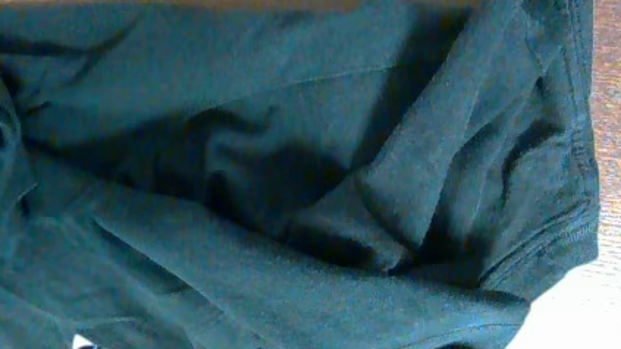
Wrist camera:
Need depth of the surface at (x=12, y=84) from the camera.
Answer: 0.231 meters
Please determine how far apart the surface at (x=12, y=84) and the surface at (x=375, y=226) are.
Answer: 0.192 meters
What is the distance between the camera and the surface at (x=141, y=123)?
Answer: 0.230 meters
